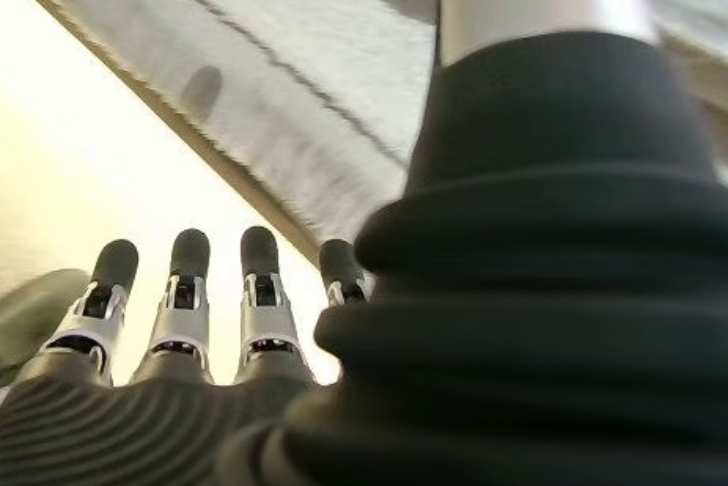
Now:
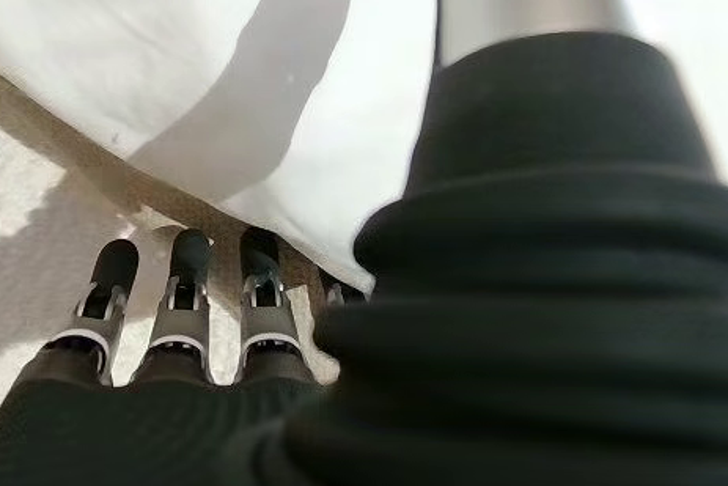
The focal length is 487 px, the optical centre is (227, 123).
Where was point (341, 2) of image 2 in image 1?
out of view
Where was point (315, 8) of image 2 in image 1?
out of view
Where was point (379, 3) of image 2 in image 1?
out of view
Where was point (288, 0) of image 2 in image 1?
out of view
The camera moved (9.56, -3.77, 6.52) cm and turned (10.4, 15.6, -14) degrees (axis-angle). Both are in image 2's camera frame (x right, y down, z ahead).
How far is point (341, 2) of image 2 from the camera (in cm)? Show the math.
Same point in image 1: out of view, so can't triangulate
Estimated depth ≈ 12.0 cm
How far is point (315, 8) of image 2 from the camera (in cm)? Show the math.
Same point in image 1: out of view, so can't triangulate
Estimated depth ≈ 11.9 cm
